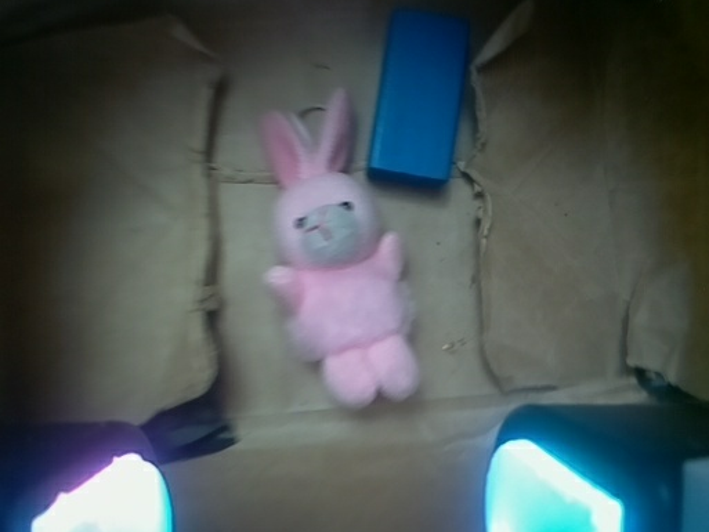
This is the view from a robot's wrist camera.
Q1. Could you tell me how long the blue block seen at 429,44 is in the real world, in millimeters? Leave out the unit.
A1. 66

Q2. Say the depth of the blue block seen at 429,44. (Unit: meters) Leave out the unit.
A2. 0.166

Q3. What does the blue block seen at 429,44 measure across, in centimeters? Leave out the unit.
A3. 3.0

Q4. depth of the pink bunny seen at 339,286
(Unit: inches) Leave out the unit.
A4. 5.7

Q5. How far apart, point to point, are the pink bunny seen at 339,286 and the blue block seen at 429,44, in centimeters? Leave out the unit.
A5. 9.9

